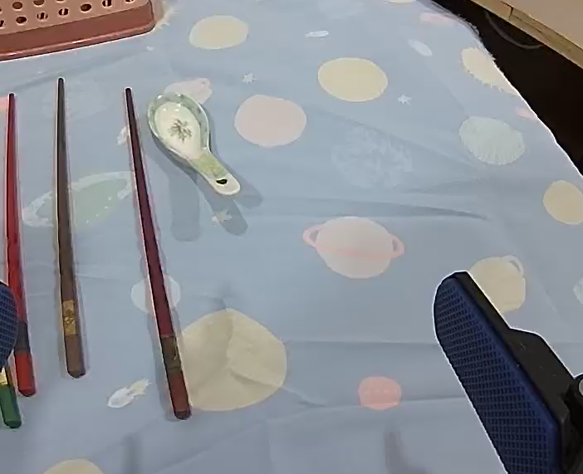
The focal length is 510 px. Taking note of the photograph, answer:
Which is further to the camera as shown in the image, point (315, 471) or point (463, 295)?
point (315, 471)

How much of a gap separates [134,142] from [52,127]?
64 millimetres

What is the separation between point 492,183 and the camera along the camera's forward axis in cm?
31.0

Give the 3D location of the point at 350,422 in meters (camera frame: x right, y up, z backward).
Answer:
(0.027, -0.083, -0.217)

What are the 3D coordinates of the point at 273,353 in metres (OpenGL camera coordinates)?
(-0.007, -0.054, -0.236)

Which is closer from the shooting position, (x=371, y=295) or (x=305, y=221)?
(x=371, y=295)

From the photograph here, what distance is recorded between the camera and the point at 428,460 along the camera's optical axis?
207 millimetres

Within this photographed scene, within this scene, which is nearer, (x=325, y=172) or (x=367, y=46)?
(x=325, y=172)

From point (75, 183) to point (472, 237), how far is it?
23.6 centimetres

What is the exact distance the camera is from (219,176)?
298 mm

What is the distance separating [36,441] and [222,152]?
200mm

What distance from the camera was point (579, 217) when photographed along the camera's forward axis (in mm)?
297

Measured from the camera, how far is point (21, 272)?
0.248 m

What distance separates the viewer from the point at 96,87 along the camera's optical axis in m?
0.350

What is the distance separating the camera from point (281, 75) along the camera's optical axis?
366mm

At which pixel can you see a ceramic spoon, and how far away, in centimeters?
(188,139), 31.6 centimeters

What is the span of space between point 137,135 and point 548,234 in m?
0.267

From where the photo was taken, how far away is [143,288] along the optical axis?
252mm
